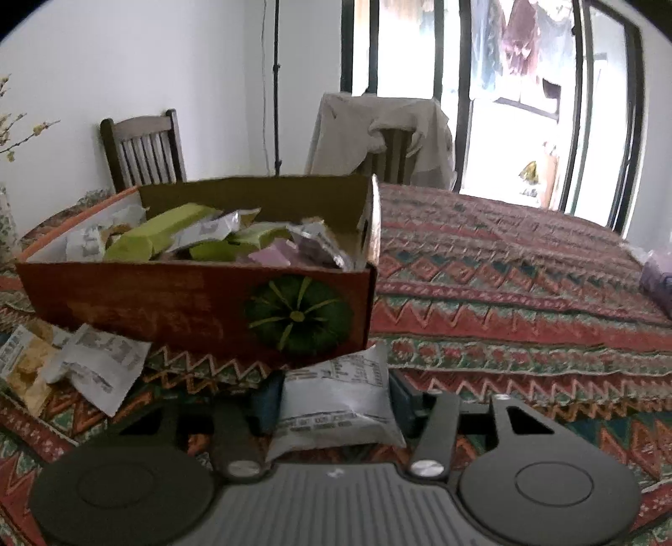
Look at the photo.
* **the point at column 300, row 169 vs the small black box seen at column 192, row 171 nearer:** No small black box in this image
* **the orange cardboard box seen at column 198, row 303 distance from viewpoint (millimetres):** 165
